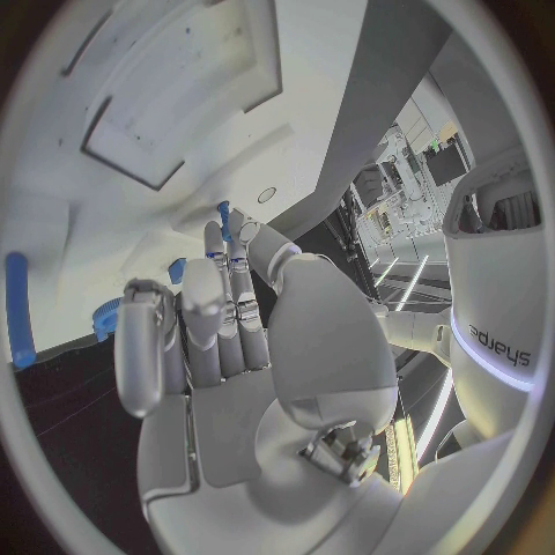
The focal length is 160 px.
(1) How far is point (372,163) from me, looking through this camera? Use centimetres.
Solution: 160.7
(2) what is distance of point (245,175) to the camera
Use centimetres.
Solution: 11.6
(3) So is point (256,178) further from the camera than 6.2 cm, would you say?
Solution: yep
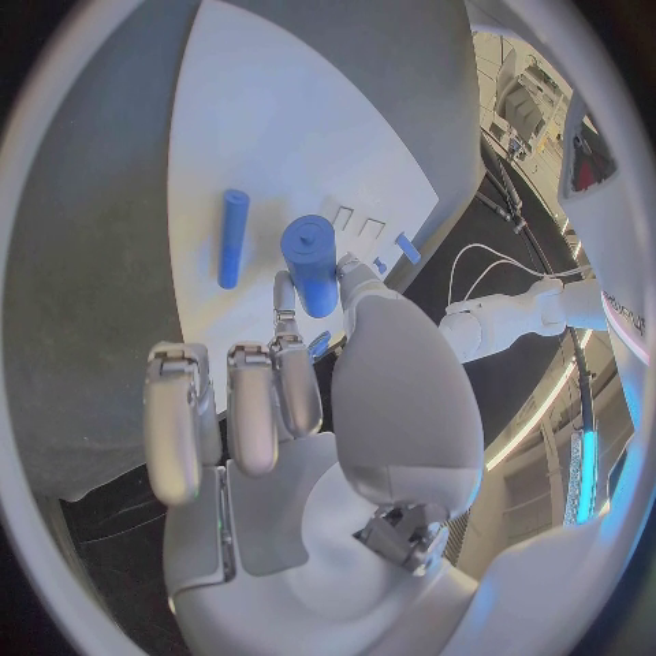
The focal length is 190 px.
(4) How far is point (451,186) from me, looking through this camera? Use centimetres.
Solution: 27.8
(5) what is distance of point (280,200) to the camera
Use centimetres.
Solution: 10.8
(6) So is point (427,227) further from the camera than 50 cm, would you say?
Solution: nope
